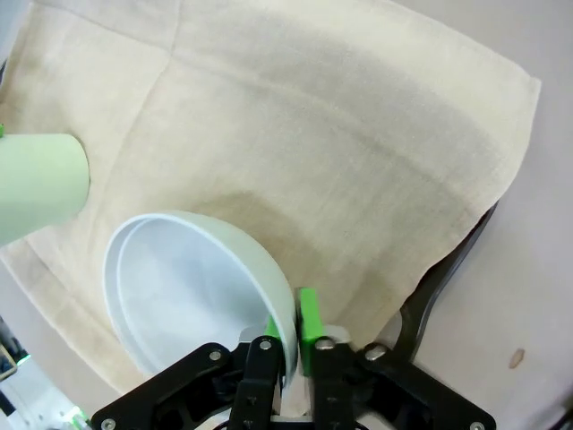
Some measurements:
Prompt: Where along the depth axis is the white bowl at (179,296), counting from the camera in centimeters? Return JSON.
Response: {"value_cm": 16.8}

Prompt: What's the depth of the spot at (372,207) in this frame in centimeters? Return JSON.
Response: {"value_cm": 16.3}

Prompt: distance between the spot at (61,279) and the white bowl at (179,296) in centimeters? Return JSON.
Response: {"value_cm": 16.1}

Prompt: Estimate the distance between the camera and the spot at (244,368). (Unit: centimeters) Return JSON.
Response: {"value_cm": 9.9}

